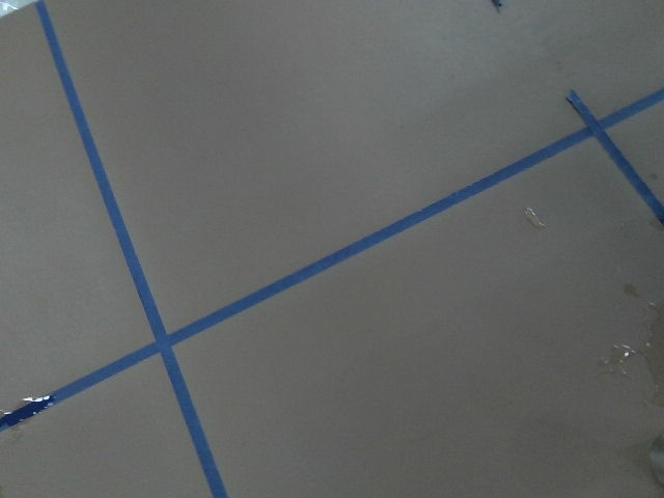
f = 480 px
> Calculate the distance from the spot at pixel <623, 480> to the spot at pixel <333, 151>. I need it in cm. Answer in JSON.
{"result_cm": 33.5}
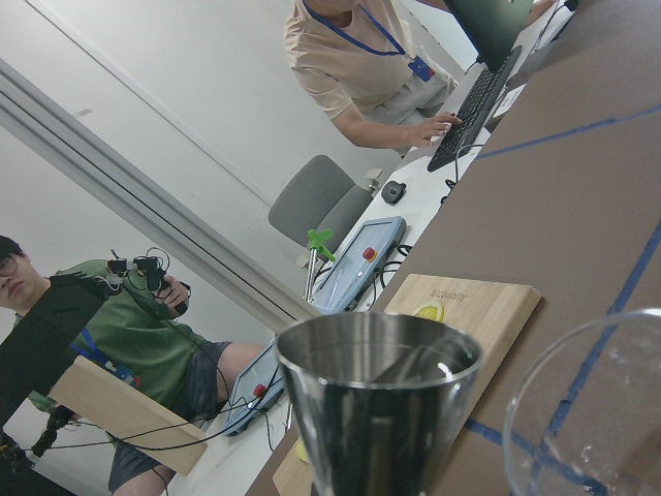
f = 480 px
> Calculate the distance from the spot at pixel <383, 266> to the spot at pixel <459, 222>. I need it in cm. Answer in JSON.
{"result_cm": 37.1}
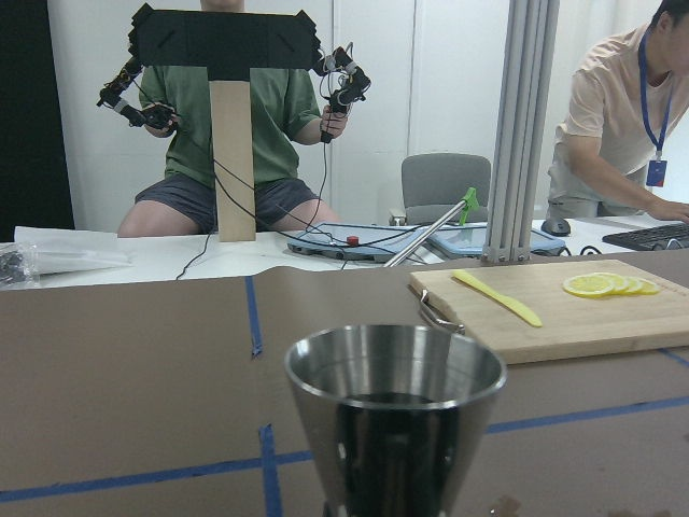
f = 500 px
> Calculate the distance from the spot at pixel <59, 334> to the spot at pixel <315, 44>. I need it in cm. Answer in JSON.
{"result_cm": 94.3}
